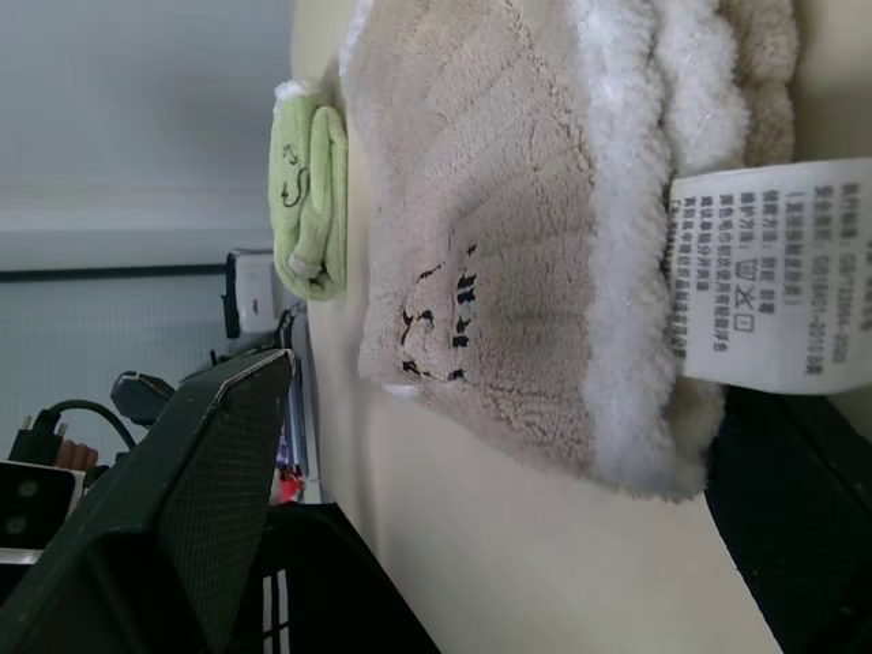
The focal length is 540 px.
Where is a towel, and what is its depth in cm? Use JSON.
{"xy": [307, 191], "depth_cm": 41.3}
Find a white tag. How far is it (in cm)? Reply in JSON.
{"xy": [770, 244], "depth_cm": 6.1}
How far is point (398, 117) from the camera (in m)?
0.155
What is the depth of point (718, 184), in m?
0.063
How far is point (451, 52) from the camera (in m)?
0.119
